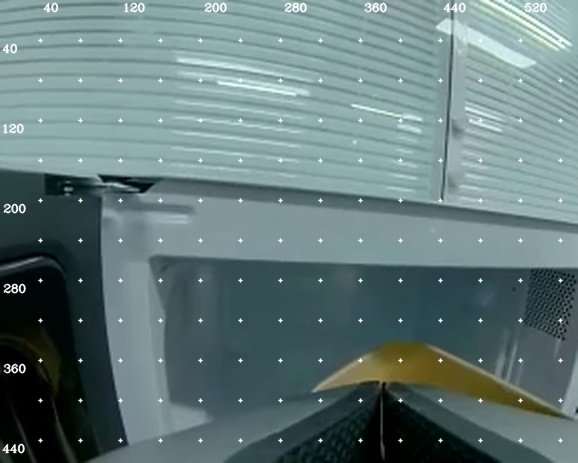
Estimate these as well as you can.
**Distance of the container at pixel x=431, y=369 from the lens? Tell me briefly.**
Depth: 7.0 inches.

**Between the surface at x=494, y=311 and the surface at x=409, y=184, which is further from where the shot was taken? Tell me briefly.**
I think the surface at x=409, y=184.

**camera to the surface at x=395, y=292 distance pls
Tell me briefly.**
Looks like 16.2 inches.

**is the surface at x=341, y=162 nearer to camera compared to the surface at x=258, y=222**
No.

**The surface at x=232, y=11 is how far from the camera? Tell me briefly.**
Close to 16.1 inches.

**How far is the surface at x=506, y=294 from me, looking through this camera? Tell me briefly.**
Its depth is about 9.5 inches.

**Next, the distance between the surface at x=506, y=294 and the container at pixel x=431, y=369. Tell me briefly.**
roughly 5.3 inches

